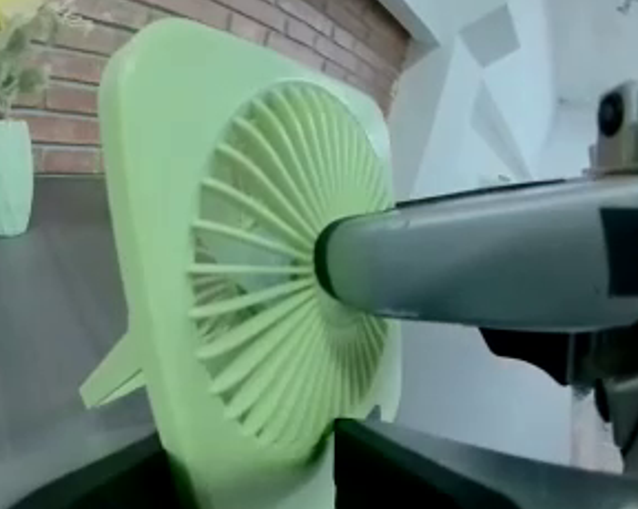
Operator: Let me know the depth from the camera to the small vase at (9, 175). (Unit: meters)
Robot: 0.253
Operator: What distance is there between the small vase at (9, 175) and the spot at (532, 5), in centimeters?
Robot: 327.9
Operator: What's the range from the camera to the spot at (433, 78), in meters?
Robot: 1.205
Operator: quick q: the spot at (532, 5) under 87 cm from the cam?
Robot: nope
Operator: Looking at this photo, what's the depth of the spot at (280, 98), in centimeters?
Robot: 8.5
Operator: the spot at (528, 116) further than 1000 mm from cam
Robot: yep
